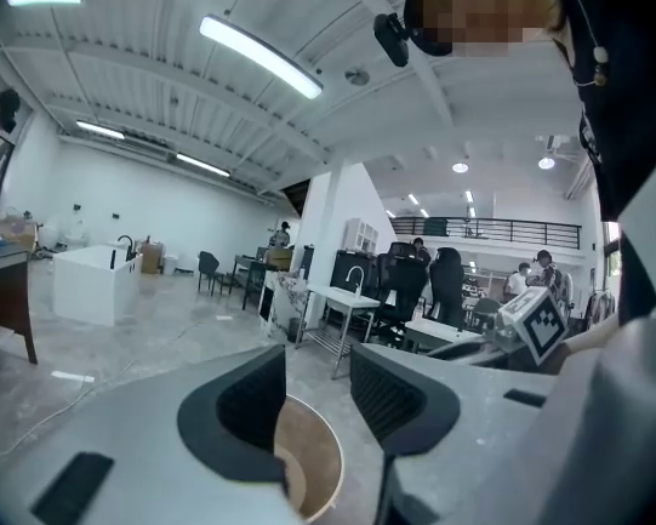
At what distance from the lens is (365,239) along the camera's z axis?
3.928m

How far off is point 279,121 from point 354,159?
1133mm

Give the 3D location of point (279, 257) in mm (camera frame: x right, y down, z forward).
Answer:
(-889, -89, 3275)

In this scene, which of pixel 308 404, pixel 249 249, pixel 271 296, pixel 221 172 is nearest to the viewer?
pixel 308 404

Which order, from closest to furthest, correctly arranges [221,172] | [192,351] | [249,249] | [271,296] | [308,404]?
[308,404]
[192,351]
[271,296]
[221,172]
[249,249]

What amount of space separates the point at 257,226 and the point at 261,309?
3.270m

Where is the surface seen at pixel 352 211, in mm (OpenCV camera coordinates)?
(504, -1046, 3667)

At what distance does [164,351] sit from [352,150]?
10.188ft

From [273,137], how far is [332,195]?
54.51 inches

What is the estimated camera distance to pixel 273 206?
512.1 cm

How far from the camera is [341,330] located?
210.8cm

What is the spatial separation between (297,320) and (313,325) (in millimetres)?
221

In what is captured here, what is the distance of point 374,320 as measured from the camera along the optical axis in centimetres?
185.8

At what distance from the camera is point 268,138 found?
2.476 meters

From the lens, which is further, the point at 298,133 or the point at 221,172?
the point at 221,172

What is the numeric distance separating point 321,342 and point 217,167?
371.8 cm

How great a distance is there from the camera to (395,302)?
1.757 meters

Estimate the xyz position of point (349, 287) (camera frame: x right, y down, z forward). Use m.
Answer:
(0.270, 0.314, 2.235)

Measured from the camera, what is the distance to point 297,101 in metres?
1.682

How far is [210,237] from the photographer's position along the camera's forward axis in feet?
13.146

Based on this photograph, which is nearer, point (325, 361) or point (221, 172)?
point (325, 361)

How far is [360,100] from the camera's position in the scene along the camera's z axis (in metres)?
1.551

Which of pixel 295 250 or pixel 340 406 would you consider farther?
pixel 295 250
